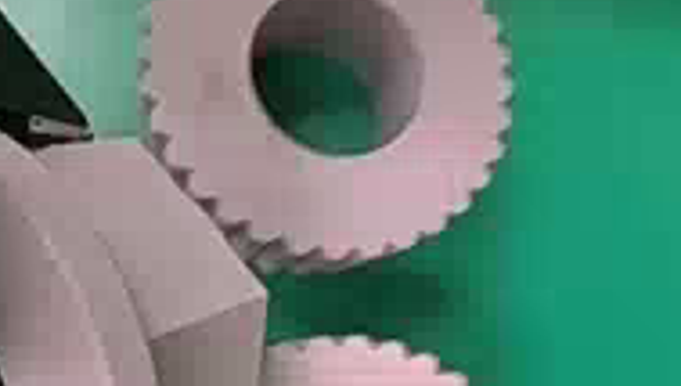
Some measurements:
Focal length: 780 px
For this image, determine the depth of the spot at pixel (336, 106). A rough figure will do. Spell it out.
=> two hundred sixty-four millimetres
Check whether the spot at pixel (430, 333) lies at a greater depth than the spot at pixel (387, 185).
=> yes
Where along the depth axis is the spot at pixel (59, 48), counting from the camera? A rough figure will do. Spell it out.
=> two hundred forty-eight millimetres
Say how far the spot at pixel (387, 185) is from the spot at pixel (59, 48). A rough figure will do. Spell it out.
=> one hundred fourteen millimetres
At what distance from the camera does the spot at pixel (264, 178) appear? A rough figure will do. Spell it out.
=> two hundred five millimetres
